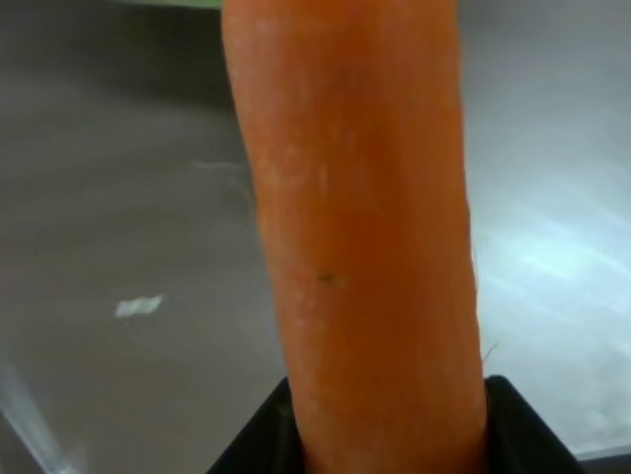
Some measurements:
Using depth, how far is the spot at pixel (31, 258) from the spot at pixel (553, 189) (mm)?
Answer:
It comes to 165mm.
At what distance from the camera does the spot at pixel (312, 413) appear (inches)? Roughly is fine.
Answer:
3in.
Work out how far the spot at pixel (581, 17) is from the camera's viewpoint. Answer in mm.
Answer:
Estimated at 126mm.
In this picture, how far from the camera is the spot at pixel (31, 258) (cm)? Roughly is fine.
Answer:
Its depth is about 18cm.
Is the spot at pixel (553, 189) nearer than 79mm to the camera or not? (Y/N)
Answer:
N
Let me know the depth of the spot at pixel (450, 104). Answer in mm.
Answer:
Close to 68mm.
